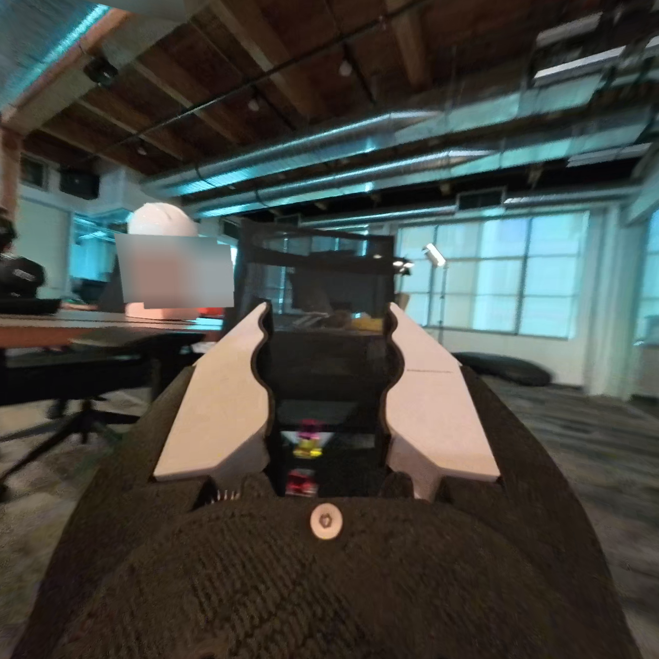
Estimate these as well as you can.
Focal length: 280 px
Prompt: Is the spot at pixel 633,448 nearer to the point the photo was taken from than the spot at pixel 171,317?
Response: No

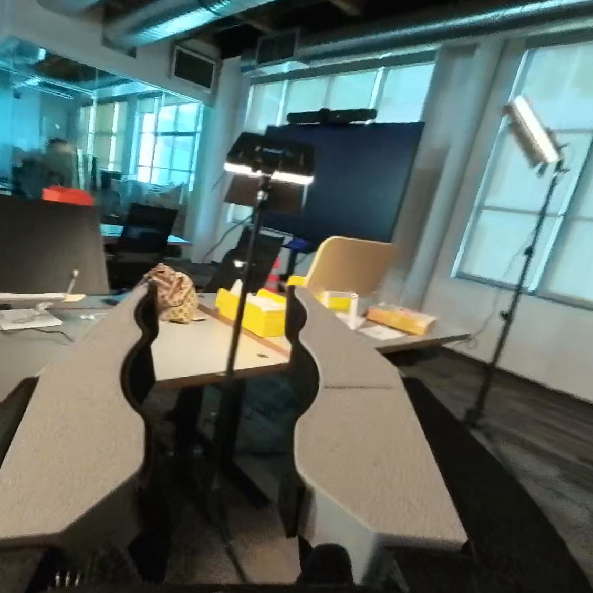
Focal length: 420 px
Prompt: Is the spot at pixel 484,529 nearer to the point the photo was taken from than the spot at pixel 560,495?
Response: Yes

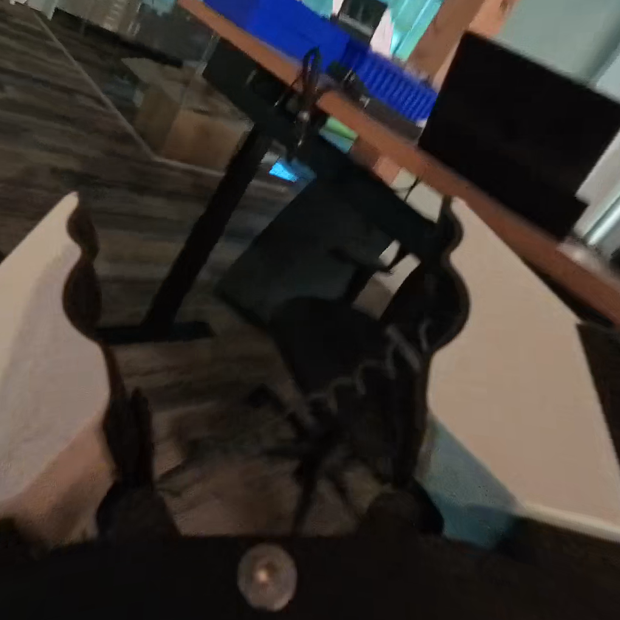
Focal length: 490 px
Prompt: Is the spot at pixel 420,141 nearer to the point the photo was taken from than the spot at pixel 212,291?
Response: Yes

